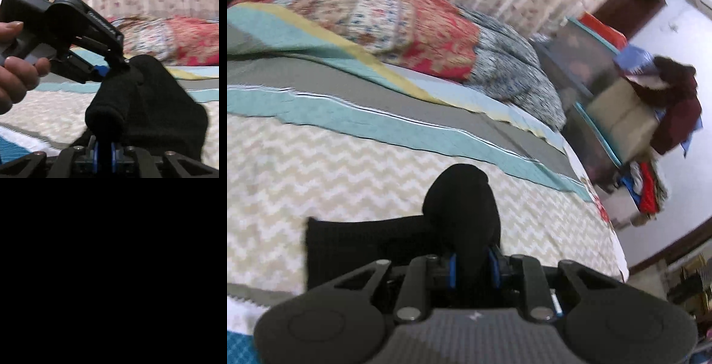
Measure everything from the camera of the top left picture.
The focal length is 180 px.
(1) Is the spot at (13, 109) nearer to the camera than the spot at (7, 124), or the other way round?
Solution: The spot at (7, 124) is closer.
(2) Camera-wise, the spot at (149, 42) or the spot at (60, 47), which is closer?
Solution: Closer: the spot at (60, 47)
(3) What distance separates the spot at (120, 11) from the camera?
Solution: Somewhere near 1401 millimetres.
(4) Tell me the distance between the camera and the spot at (171, 53).
Solution: Roughly 724 millimetres from the viewpoint.
(5) What is the direct line distance between the spot at (171, 53) and the spot at (162, 55)?
Solution: ~39 millimetres
